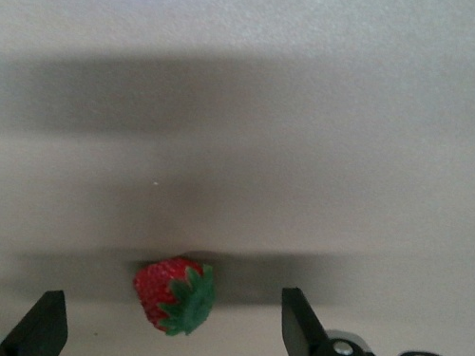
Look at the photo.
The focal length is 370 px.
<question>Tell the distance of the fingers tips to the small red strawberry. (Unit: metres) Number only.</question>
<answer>0.015</answer>
